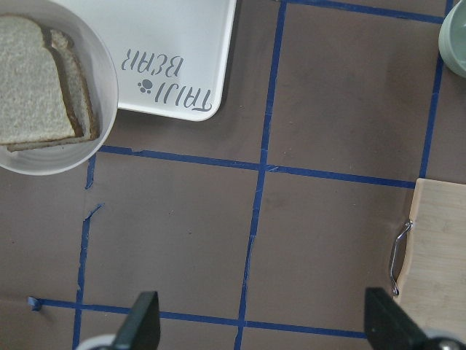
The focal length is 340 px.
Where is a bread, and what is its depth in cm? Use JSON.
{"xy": [36, 106], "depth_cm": 33.5}
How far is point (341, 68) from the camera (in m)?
0.478
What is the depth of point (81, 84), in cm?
34.4
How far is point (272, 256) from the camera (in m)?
0.502
